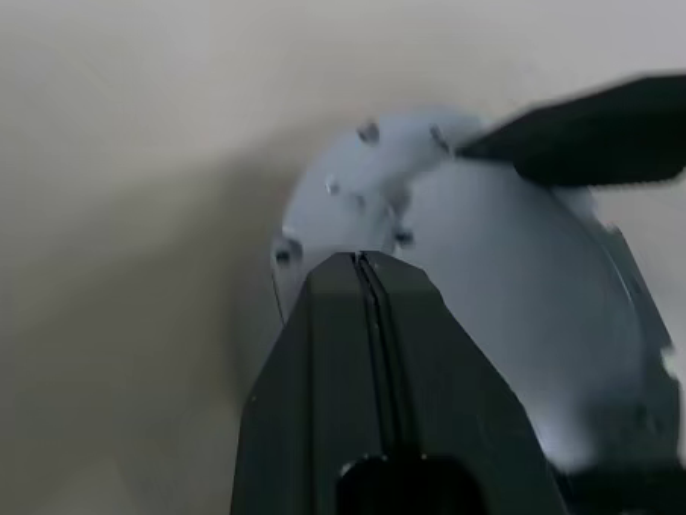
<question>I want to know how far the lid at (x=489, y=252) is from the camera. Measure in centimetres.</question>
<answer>Looks like 12.1 centimetres.</answer>
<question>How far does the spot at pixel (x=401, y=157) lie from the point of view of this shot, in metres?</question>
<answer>Close to 0.124 metres.</answer>
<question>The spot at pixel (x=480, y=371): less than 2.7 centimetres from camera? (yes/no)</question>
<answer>no</answer>
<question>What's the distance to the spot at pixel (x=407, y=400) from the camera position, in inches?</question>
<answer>It's roughly 2.5 inches from the lens.</answer>
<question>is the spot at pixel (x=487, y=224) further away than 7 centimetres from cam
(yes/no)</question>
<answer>yes</answer>
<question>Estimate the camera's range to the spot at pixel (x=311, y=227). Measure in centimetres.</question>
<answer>Depth: 11.0 centimetres.</answer>
